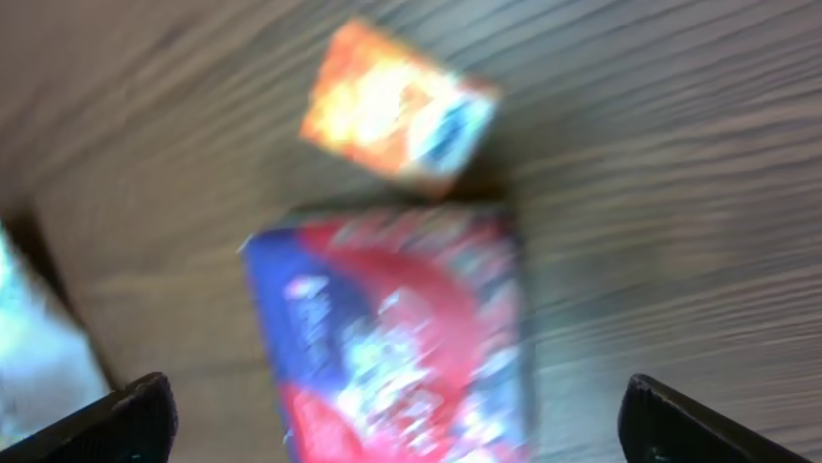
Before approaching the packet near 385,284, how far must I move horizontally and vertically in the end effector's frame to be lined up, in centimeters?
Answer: 0.4 cm to the left, 2.6 cm down
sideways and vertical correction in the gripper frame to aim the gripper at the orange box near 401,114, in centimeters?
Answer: 0.2 cm to the right, 3.4 cm up
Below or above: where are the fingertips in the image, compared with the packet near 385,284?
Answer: below
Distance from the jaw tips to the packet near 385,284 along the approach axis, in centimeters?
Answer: 9.2 cm
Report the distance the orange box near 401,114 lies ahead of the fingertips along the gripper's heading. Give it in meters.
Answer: 0.140 m
